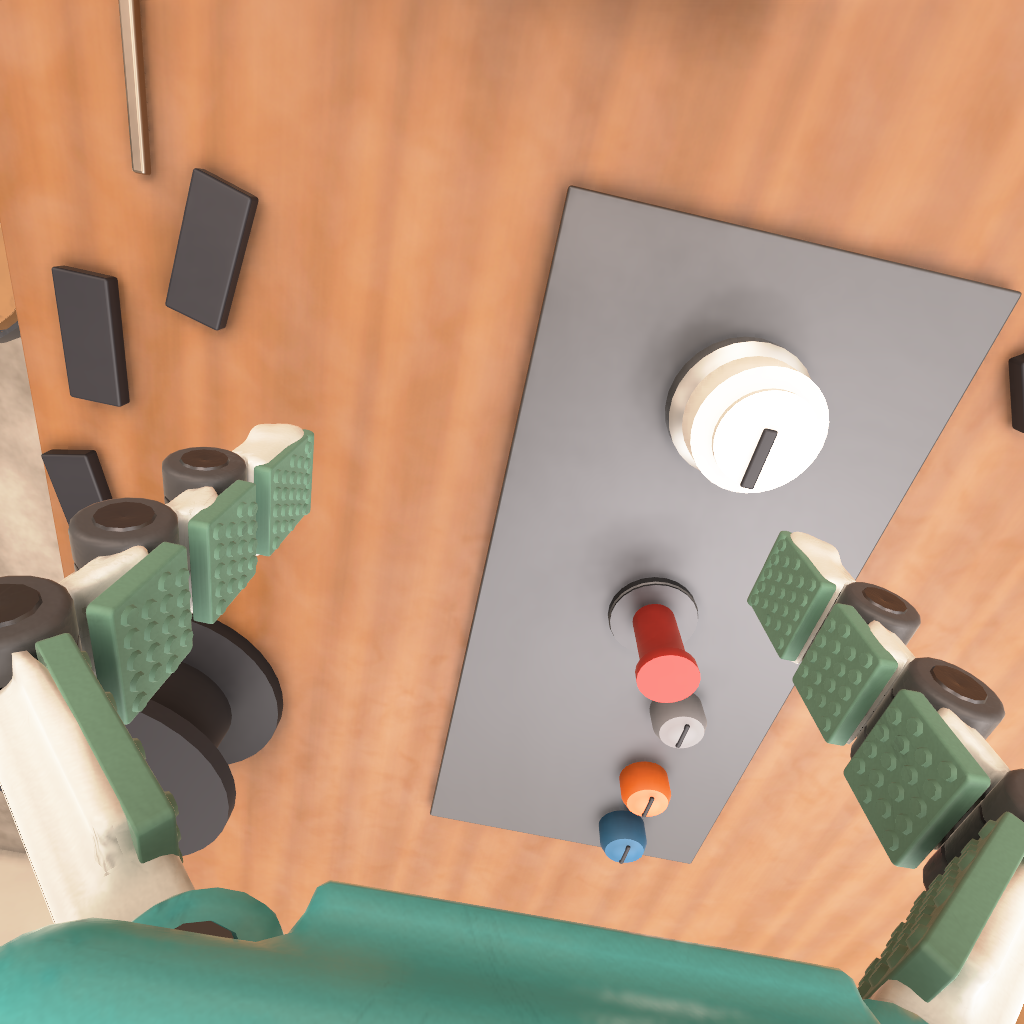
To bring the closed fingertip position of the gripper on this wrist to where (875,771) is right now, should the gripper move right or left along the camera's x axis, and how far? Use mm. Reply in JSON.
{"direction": "right", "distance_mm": 54}

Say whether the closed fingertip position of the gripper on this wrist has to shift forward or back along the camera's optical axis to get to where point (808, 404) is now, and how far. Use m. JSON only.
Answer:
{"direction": "forward", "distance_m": 0.165}

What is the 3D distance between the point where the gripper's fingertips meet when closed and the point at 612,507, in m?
0.28

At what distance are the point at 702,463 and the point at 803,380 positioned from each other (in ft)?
0.22

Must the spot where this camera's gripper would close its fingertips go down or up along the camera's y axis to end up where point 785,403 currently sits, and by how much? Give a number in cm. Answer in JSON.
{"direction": "up", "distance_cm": 6.0}

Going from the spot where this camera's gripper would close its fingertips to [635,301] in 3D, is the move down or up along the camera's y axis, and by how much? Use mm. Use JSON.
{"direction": "up", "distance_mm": 128}

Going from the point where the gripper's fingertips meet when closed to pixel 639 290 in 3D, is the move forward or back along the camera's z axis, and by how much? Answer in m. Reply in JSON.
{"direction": "forward", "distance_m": 0.201}

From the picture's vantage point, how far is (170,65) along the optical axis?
323 millimetres

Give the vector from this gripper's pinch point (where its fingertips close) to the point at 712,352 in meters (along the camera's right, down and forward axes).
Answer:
(0.112, -0.097, 0.202)

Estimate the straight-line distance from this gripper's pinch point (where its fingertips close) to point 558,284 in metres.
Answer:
0.25

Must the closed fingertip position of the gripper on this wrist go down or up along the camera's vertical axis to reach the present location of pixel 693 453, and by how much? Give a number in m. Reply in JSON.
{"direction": "up", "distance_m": 0.036}

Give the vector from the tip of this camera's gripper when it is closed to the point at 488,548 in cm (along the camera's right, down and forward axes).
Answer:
(-2.5, 2.6, 29.1)

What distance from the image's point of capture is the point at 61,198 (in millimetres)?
357

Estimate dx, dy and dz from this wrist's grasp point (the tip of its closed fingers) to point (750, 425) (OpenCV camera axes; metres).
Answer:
(0.122, -0.049, 0.172)

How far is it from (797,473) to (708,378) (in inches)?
2.98

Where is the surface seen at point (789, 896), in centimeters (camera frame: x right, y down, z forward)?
(29.7, 41.2, 63.1)

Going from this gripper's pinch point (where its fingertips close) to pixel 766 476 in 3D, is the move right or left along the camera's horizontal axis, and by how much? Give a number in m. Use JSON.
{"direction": "right", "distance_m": 0.137}

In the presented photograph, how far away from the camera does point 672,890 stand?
63.8 centimetres

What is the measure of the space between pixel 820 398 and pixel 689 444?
0.07 metres

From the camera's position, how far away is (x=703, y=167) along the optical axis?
0.33 metres
